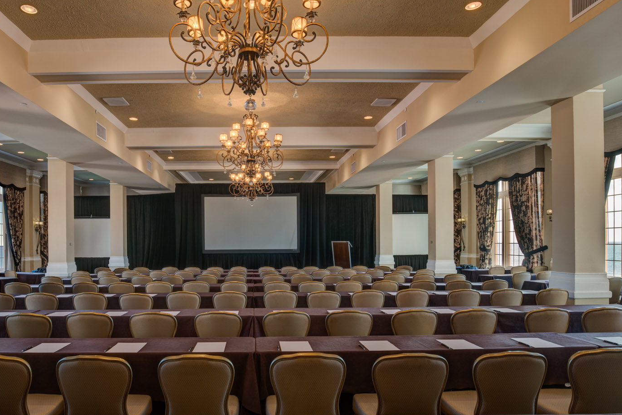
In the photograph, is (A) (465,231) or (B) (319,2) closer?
(B) (319,2)

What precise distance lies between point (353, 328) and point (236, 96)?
17.8 ft

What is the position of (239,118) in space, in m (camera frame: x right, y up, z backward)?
(-1.65, 1.98, -9.53)

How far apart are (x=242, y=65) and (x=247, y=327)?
2.56 metres

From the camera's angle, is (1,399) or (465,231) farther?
(465,231)

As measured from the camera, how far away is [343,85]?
25.2 ft

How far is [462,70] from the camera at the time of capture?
6.21 m

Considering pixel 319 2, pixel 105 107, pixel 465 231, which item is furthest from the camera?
pixel 465 231

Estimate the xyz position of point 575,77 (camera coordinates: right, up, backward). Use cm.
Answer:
(313, 153, -567)

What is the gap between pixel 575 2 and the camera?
4.39m

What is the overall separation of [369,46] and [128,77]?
3330 mm

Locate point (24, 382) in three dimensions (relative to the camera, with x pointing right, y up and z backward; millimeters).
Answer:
(-1725, -1053, -2268)

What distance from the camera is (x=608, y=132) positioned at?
10803 millimetres

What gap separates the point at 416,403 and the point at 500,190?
1396cm

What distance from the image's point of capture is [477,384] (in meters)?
2.58

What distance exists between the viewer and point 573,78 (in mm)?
5707

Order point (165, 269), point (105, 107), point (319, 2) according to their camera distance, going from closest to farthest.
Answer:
point (319, 2) → point (105, 107) → point (165, 269)

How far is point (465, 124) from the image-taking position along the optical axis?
7.77 meters

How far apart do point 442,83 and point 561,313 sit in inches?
161

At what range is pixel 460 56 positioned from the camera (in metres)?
6.23

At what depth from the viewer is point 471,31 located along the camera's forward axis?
6.09 m

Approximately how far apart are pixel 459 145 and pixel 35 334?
8643 mm

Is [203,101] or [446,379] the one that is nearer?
[446,379]
